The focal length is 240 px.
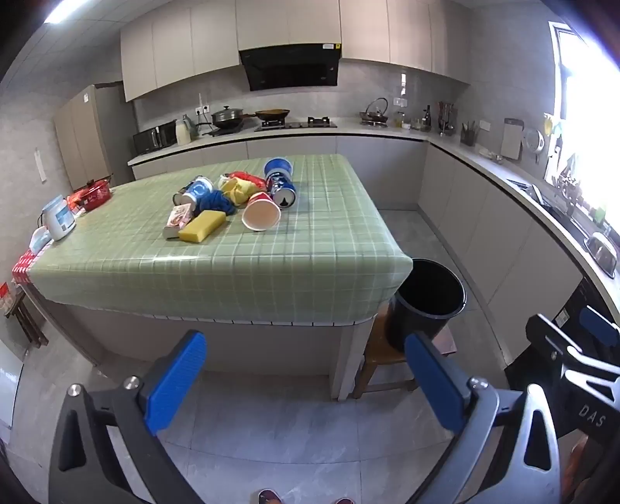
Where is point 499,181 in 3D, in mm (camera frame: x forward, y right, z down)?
(936, 1114, -475)

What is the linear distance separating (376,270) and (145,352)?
1287 millimetres

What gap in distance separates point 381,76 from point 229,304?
2551 mm

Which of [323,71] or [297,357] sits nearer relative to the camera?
[297,357]

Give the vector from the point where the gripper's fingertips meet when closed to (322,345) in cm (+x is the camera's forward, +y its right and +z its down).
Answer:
(73.1, 7.2, 27.3)

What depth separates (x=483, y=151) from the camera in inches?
54.22

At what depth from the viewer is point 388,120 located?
2.018 meters

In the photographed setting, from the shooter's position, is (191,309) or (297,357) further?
(297,357)

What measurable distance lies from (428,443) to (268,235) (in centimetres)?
109.8

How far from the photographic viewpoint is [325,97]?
6.356ft

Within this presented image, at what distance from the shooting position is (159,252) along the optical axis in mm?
405

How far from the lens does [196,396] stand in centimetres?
95.8

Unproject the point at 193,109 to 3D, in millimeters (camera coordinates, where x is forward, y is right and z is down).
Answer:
(1964, -1205, -1701)

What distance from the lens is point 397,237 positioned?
6.209ft

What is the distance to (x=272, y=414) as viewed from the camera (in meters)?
0.911

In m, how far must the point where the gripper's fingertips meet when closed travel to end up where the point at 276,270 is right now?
0.242

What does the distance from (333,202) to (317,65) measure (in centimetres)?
200.8

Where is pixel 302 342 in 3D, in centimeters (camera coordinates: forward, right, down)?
(84.6, -0.4, 28.7)

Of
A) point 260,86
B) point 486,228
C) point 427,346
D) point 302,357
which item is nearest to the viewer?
point 427,346

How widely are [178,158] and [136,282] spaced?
6.445ft

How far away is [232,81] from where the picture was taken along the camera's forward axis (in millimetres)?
1804

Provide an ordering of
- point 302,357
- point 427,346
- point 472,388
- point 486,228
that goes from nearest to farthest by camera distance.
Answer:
point 472,388
point 427,346
point 302,357
point 486,228

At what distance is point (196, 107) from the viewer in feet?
6.416

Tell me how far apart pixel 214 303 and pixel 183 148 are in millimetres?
2014

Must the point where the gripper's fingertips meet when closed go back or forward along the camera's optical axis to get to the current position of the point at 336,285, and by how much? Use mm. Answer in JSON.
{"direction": "forward", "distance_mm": 243}

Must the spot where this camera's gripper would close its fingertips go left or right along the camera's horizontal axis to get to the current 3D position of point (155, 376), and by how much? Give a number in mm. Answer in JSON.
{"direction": "left", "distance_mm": 55}

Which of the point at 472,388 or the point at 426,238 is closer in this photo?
the point at 472,388
